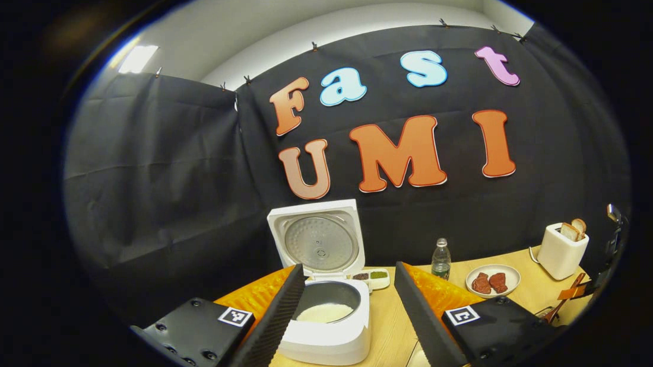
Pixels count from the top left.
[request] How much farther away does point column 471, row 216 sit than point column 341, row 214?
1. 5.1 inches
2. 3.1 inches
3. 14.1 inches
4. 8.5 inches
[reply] 1.
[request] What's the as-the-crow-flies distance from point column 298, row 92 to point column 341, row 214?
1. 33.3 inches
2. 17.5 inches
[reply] 1.
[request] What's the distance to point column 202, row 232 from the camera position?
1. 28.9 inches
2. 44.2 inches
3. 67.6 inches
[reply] 1.
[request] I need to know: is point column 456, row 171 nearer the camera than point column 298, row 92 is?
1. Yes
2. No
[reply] 1.
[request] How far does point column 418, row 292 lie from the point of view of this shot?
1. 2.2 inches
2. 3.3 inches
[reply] 2.
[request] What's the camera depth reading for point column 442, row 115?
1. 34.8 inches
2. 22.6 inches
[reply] 2.
